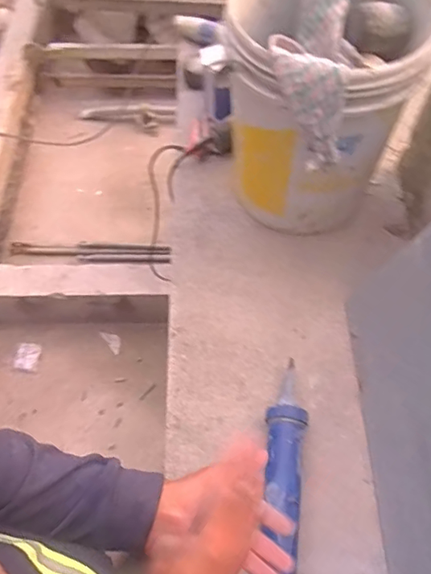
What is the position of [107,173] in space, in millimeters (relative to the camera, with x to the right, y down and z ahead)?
(-456, -476, 2060)

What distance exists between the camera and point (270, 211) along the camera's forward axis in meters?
0.881

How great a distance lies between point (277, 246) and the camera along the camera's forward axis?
2.983ft

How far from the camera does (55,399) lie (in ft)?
5.005

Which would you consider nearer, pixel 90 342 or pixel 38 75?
pixel 90 342

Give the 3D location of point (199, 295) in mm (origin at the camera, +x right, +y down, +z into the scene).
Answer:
(-29, 16, 851)

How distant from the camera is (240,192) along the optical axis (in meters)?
0.934

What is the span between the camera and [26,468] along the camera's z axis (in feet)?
1.206

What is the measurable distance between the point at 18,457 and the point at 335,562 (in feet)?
1.584

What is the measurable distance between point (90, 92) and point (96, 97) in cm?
3.4

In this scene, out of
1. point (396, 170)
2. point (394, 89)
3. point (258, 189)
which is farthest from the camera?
point (396, 170)

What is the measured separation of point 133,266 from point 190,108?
571mm

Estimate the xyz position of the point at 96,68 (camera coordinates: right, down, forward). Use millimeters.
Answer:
(-530, -965, 2197)

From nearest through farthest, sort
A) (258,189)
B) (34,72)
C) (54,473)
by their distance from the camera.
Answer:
(54,473), (258,189), (34,72)

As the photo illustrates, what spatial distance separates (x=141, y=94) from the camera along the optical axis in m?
2.204

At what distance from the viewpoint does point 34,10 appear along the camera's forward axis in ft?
6.864

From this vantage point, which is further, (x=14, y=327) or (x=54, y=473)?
(x=14, y=327)

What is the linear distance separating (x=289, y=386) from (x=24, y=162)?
1.688m

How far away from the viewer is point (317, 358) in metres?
0.785

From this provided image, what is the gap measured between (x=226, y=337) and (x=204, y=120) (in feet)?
1.672

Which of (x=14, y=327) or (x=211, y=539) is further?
(x=14, y=327)

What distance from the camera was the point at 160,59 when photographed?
219.0 centimetres

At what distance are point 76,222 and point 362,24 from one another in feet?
4.722
